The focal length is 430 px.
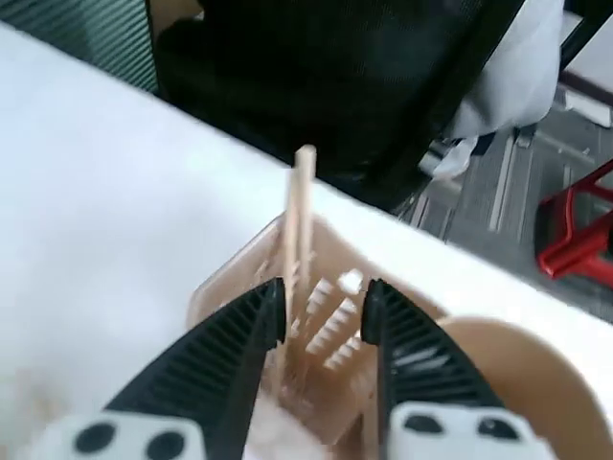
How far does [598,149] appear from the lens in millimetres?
1776

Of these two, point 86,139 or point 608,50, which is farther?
point 608,50

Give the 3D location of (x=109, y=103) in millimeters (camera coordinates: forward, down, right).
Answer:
(393, -108, -172)

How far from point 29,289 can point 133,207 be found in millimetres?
93

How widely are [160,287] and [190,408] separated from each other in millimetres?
253

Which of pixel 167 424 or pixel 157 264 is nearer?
pixel 167 424

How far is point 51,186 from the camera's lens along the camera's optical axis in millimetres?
344

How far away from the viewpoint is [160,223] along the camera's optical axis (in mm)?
347

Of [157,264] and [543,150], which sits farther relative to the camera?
[543,150]

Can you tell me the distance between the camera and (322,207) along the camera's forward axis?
1.277ft

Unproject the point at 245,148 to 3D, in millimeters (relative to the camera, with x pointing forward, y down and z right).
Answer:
(402, -70, -51)

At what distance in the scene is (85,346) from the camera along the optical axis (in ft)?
0.959

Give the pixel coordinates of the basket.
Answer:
(244,272)

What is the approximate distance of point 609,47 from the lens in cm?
176.7

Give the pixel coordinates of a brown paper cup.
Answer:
(522, 369)

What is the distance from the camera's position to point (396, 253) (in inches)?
14.94

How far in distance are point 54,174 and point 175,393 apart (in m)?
0.322

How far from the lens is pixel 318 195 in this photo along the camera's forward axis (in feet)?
1.295

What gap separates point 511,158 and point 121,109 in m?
1.562
